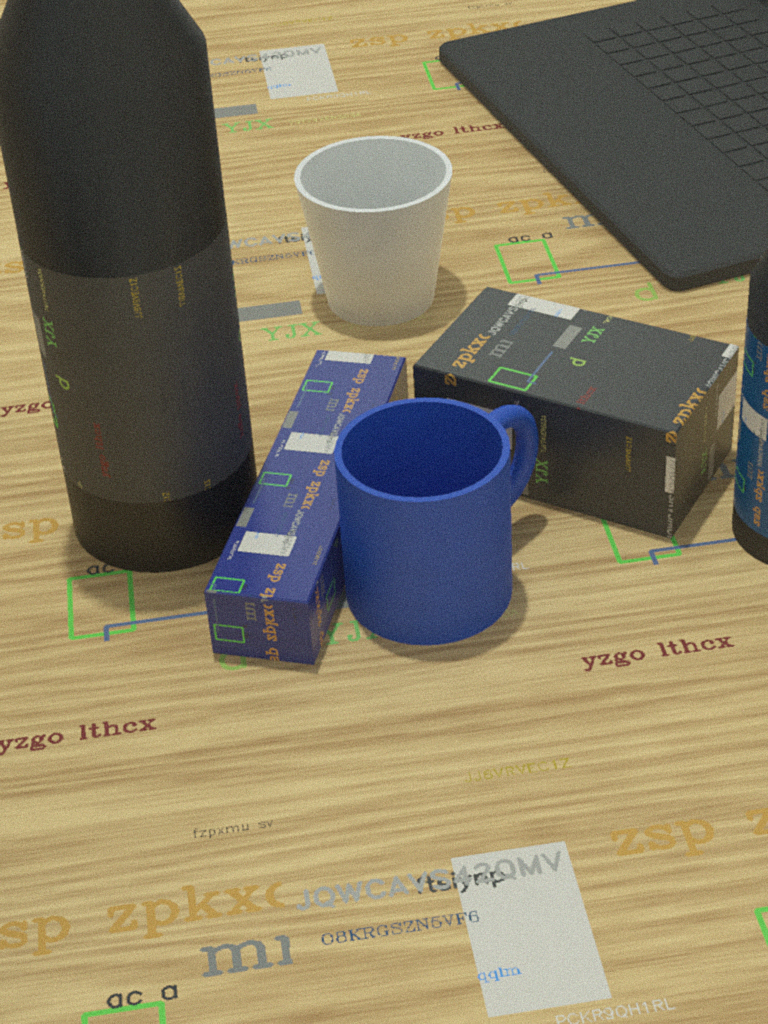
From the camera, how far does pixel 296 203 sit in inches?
44.94

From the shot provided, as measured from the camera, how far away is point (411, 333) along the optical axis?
3.359 feet

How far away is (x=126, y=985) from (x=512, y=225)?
1.823 ft

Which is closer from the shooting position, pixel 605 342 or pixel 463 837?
pixel 463 837

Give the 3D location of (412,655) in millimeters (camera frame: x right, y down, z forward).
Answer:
(12, 61, 825)

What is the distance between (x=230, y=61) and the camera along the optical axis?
51.19 inches

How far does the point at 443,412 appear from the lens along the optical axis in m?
0.84

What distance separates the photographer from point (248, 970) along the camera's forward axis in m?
0.70

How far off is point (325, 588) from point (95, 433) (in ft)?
0.39

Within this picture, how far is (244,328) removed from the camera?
40.81 inches

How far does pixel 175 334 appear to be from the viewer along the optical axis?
80.6 cm

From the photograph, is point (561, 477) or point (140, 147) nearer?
point (140, 147)

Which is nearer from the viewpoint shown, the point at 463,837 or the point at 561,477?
the point at 463,837

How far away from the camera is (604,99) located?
1.20 metres

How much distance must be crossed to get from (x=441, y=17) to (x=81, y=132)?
2.117 feet

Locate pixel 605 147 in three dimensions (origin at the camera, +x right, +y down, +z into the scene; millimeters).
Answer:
(131, -216, 1151)

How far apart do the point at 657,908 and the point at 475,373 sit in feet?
0.91
